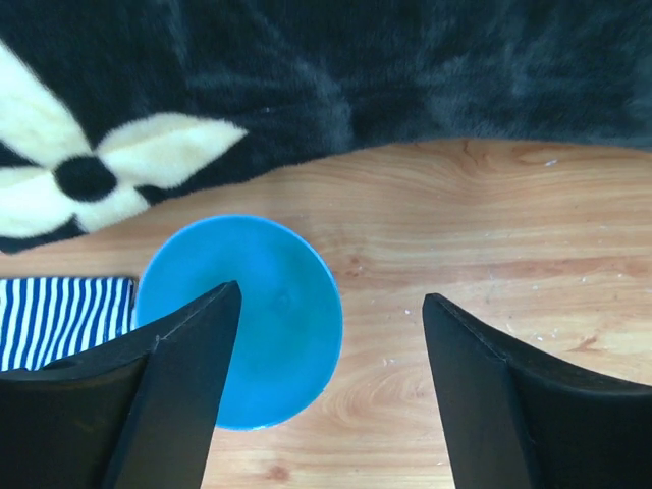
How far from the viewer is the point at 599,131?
20.6cm

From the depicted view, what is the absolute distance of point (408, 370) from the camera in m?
0.314

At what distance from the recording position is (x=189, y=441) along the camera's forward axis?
0.102 metres

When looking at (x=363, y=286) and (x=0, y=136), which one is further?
(x=363, y=286)

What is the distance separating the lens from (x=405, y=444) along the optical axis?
310 millimetres

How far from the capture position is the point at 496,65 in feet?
0.605

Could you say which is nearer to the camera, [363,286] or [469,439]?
[469,439]

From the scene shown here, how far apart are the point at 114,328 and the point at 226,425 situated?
0.655 ft

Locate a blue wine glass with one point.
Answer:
[275,306]

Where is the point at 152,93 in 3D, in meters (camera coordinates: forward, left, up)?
(0.181, 0.083, 0.071)

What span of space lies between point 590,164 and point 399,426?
0.862ft

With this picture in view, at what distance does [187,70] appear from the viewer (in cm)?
17.5

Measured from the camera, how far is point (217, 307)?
4.87 inches

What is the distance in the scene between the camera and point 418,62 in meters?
0.182

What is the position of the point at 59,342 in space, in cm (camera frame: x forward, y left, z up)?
(30.6, 21.3, -7.4)

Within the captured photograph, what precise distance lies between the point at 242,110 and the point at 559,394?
180 millimetres

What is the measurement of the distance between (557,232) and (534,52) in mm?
185

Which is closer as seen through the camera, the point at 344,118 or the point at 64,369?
the point at 64,369
